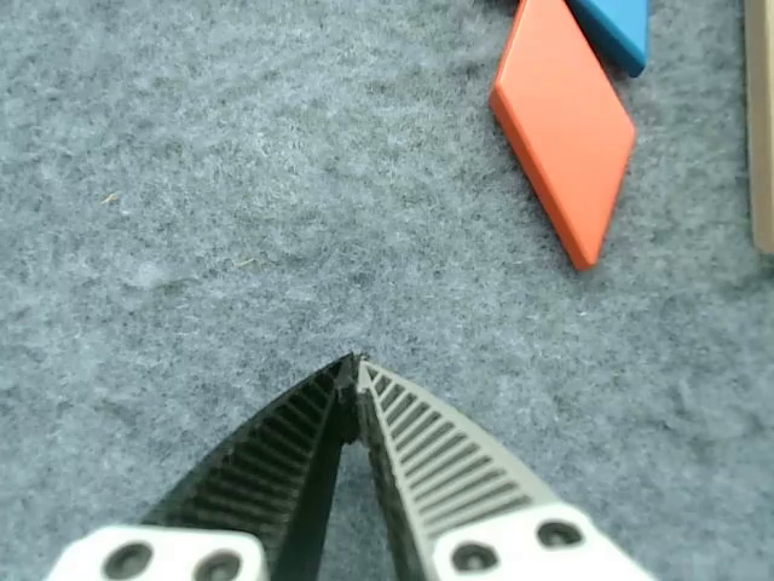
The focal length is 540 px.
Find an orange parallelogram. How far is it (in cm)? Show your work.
Location: (562, 122)
Endpoints: (516, 154), (620, 100)
Size in pixels = sqrt((620 - 516)^2 + (154 - 100)^2) = 117 px
Actual size: about 2.7 cm
Distance = focal length * actual size / size in pixels = 540 * 2.7 / 117 = 12.5 cm
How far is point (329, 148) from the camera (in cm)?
13.9
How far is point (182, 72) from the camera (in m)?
0.144
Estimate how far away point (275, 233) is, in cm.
13.7
